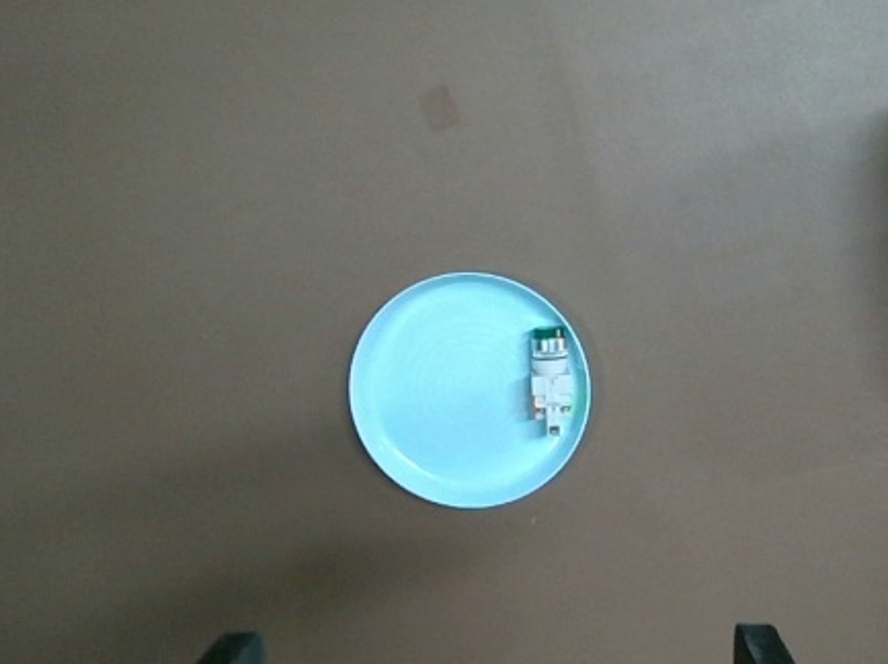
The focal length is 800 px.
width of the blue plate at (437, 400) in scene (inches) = 7.4
